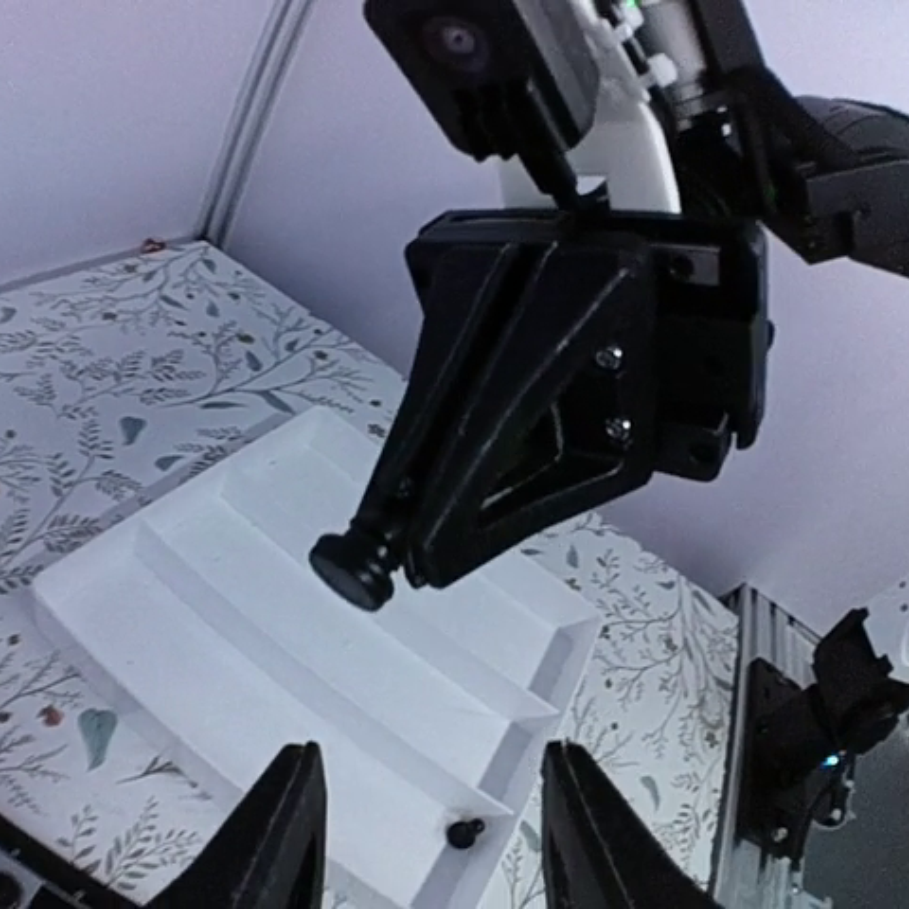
Operator: gripper to the white tray near (196,614): go left or go right?
Robot: Left
Operator: how far forward must the claw go to be level with the white tray near (196,614)
Robot: 20 cm
